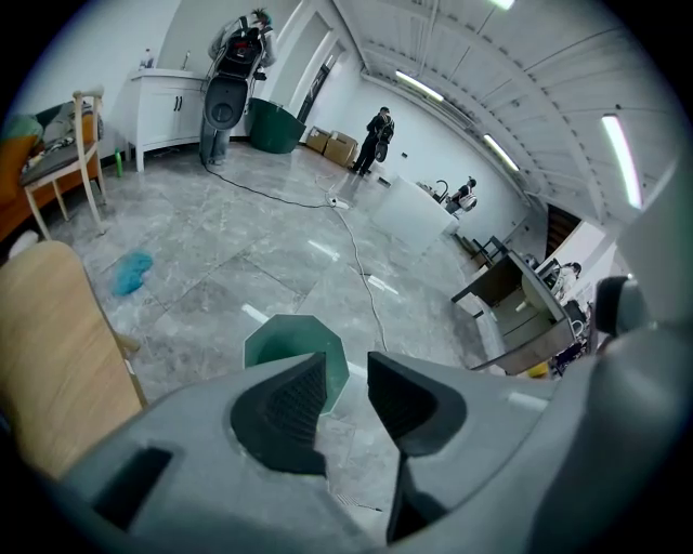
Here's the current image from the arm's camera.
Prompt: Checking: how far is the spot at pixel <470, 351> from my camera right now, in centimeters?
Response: 107.4 cm

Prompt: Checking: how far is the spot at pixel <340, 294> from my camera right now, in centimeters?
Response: 85.9 cm

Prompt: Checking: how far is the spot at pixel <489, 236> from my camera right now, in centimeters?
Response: 438.8 cm

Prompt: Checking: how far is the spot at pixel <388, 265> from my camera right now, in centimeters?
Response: 129.9 cm

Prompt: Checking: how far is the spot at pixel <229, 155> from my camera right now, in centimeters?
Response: 137.0 cm

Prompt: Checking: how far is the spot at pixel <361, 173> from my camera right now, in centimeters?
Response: 355.8 cm

